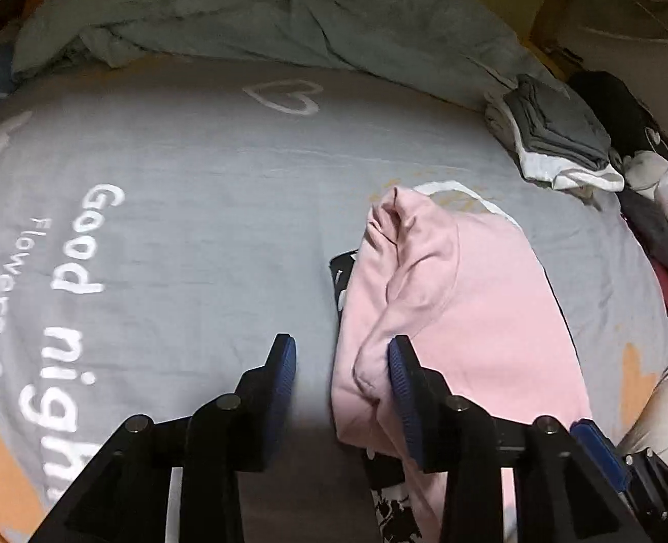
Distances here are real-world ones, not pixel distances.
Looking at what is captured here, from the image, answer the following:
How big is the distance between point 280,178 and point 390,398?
7.21 inches

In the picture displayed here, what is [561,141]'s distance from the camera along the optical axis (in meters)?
0.34

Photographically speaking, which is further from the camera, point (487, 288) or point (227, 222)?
point (227, 222)

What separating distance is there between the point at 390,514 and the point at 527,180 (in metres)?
0.44

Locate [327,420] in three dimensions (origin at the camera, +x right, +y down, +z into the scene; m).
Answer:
(-0.003, 0.068, 0.133)

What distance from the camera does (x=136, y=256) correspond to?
15.9 centimetres

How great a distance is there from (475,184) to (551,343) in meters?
0.23

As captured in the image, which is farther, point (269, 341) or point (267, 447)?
point (269, 341)

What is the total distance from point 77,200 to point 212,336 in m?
0.16

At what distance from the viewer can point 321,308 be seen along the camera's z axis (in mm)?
170

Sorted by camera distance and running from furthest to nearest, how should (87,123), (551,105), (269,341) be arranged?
(551,105)
(87,123)
(269,341)

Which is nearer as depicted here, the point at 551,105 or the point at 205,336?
the point at 205,336

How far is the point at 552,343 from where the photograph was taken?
13.5 cm

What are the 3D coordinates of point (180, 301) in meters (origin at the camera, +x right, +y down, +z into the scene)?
(-0.081, 0.016, 0.151)

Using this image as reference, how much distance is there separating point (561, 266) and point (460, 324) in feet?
0.72

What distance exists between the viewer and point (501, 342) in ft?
0.43

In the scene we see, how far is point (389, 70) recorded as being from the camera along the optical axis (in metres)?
0.48

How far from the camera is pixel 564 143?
33.8 cm

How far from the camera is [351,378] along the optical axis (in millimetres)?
121

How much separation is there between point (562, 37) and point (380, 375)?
1522mm

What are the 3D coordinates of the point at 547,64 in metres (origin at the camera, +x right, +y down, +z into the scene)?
(0.804, -0.775, 0.779)

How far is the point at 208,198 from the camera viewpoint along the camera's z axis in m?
0.20

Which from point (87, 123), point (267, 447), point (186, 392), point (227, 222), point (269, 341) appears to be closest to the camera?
point (267, 447)
